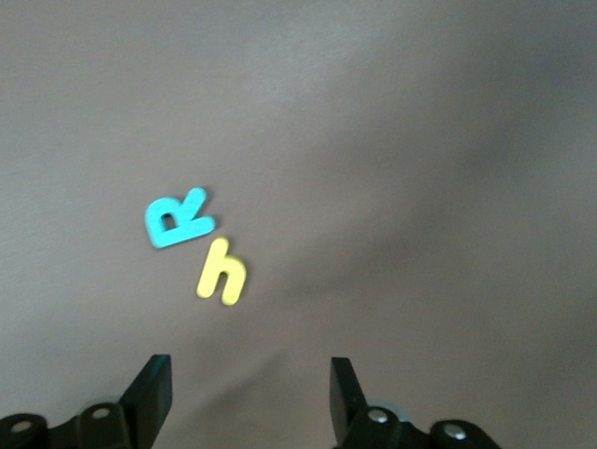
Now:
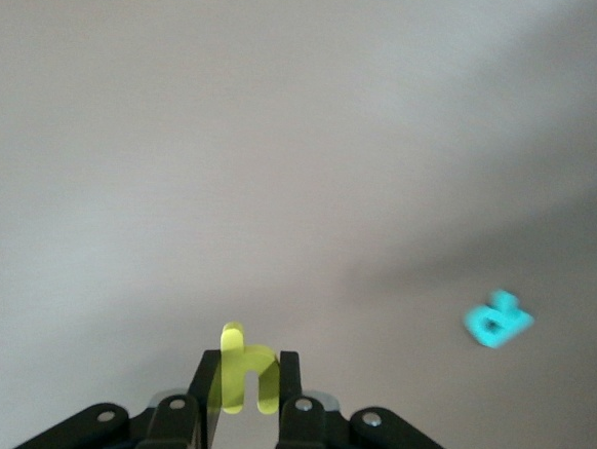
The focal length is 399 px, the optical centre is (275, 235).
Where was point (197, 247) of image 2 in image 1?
out of view
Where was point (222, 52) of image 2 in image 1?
out of view
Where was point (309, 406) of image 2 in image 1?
on the gripper
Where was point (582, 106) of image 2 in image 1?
out of view
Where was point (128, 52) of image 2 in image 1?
out of view
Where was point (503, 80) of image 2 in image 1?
out of view
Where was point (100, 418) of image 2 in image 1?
on the gripper
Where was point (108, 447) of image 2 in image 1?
on the gripper
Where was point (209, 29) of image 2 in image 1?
out of view
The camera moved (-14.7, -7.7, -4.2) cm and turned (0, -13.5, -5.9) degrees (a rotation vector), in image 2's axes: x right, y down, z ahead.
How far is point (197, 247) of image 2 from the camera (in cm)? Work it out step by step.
In image 1: out of view, so can't triangulate
Depth ≈ 28.6 cm
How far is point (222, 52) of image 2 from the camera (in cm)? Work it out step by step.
In image 1: out of view, so can't triangulate
Depth ≈ 26.8 cm
